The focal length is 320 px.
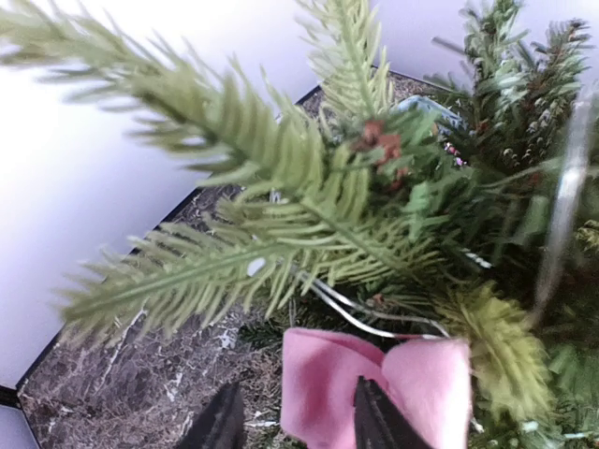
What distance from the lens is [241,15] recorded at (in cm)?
49.1

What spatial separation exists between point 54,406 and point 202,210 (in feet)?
1.49

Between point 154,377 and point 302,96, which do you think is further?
point 302,96

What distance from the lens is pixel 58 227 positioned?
16.37 inches

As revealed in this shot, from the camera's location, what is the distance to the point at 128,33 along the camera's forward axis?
14.27 inches

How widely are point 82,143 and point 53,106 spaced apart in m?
0.08

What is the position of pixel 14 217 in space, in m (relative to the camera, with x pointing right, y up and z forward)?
(-0.404, 0.012, 0.347)

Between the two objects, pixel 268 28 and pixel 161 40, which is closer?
pixel 161 40

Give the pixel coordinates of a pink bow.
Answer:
[426, 369]

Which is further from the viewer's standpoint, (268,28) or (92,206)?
(268,28)

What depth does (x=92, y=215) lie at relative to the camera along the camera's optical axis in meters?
0.46

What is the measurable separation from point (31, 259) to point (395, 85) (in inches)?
32.68

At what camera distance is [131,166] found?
481 millimetres

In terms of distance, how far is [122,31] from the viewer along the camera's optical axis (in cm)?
35.3

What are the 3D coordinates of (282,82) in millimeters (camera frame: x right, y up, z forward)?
(-20, 312, 655)

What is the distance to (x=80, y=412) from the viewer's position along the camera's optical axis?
37.4cm

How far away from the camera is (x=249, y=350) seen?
0.41 m

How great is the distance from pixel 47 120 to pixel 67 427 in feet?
1.55
